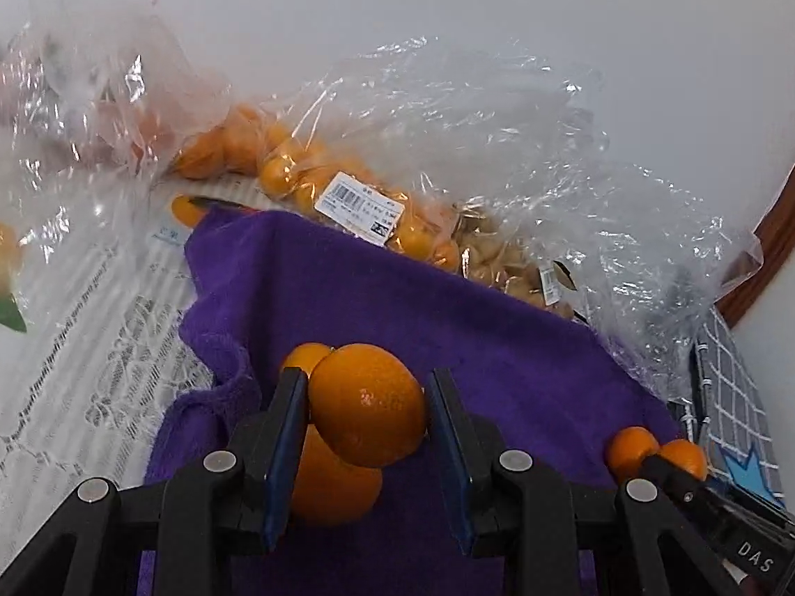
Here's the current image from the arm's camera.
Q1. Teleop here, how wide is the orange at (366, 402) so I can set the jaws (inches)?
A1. 1.2 in

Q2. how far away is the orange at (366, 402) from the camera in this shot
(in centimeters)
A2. 10.4 cm

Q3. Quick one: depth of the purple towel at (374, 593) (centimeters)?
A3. 13.0 cm

